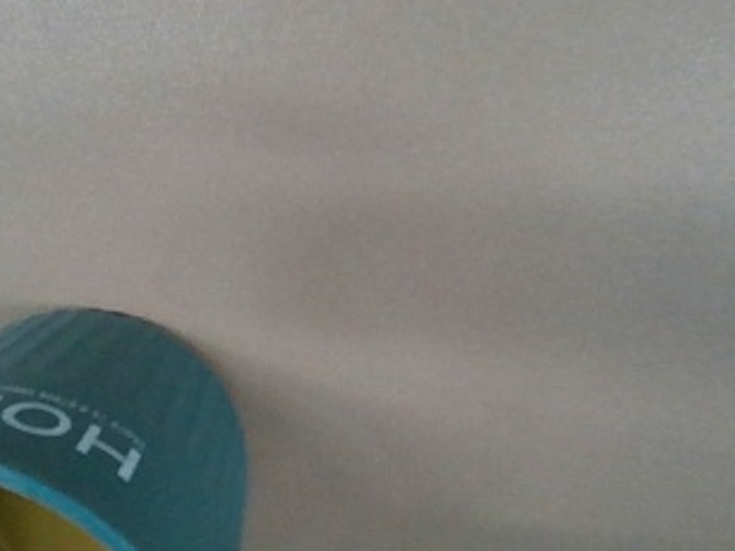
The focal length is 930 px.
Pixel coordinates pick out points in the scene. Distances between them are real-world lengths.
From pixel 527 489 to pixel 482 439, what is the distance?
17 mm

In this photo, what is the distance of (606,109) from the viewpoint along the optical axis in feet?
0.673

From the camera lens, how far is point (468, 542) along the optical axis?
222 mm

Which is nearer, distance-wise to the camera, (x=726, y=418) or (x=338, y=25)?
(x=338, y=25)

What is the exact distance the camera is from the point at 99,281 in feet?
0.677

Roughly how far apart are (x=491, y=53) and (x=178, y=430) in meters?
0.103

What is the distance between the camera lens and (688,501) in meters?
0.223

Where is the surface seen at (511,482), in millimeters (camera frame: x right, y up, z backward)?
(33, -49, -220)

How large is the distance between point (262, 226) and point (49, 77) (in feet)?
0.186

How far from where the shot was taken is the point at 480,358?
0.214 meters

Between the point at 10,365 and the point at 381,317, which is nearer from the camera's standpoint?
the point at 10,365

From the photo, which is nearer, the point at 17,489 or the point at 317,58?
the point at 17,489

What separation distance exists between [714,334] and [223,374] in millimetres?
111

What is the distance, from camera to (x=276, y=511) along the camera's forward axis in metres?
0.219

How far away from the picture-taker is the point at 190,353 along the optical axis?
20.9 centimetres

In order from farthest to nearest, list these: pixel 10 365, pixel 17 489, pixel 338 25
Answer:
1. pixel 338 25
2. pixel 10 365
3. pixel 17 489

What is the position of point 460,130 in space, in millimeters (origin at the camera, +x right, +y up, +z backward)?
(19, 31, -204)

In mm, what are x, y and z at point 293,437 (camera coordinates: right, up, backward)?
(-18, -38, -215)

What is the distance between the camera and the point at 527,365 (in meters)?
0.215

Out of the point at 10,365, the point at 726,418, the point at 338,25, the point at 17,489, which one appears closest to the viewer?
the point at 17,489

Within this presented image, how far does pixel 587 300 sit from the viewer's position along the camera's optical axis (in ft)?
0.697

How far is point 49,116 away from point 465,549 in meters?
0.139

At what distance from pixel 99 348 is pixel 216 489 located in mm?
37
